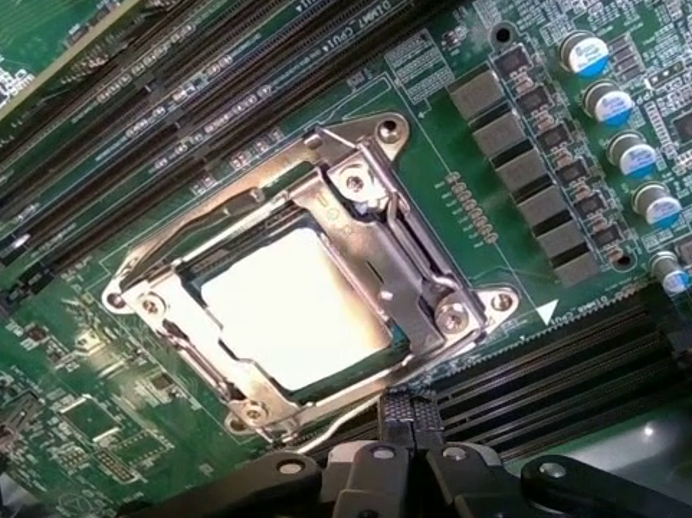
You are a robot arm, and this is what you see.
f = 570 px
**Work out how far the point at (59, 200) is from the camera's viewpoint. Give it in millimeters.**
149 mm, roughly.

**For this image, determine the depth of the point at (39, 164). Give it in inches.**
Estimated at 5.6 in.

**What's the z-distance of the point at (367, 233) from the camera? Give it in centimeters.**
13.7 cm or so.

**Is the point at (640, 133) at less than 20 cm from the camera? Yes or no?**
yes

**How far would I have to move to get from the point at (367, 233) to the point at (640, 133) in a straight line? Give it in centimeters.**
The distance is about 6.7 cm.

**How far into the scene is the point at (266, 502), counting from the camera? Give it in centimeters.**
It's 9.4 cm away.

